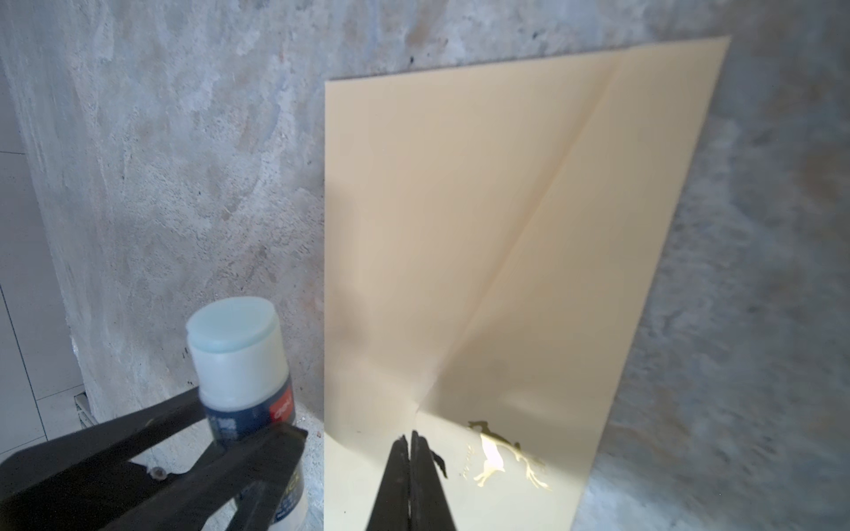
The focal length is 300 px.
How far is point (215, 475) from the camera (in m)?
0.08
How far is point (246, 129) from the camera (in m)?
0.14
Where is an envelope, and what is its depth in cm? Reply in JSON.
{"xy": [506, 174], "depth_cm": 8.6}
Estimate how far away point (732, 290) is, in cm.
6.7
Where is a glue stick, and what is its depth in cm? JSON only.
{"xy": [234, 338], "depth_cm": 8.0}
